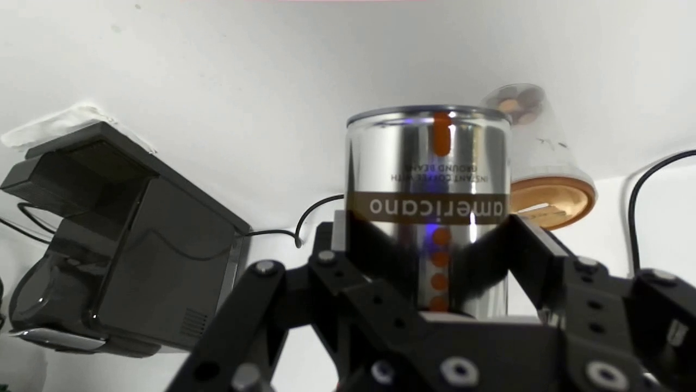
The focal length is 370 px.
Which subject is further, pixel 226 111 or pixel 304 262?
pixel 304 262

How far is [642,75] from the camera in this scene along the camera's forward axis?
0.379 meters

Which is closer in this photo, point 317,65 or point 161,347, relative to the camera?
point 317,65

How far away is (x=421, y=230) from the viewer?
0.454 ft

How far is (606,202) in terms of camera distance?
0.515 m

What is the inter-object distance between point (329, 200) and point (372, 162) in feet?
1.546

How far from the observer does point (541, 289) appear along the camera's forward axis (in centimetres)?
13.6

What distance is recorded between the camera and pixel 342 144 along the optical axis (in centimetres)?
49.8

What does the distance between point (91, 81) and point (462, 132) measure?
455mm

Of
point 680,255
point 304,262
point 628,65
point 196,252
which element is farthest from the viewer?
point 304,262

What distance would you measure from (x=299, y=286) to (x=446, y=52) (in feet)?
1.058

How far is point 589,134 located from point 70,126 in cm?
66.3

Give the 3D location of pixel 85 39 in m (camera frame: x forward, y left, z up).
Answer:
(0.381, 0.263, 0.159)

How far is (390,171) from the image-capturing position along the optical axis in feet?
0.470

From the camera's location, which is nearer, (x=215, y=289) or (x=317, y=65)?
(x=317, y=65)

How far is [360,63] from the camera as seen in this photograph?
0.385 m

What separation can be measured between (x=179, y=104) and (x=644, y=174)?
0.593 m

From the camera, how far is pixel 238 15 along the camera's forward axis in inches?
13.69

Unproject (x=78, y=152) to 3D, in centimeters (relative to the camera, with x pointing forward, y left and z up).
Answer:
(51.4, 36.4, 6.0)

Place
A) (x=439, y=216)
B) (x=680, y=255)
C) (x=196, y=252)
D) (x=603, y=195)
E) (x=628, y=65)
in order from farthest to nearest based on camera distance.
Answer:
(x=196, y=252), (x=603, y=195), (x=680, y=255), (x=628, y=65), (x=439, y=216)

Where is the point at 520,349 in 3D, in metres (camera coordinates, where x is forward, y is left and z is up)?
(0.083, -0.040, -0.034)

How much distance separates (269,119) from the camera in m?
0.464

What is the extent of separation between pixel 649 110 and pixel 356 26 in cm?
34.2
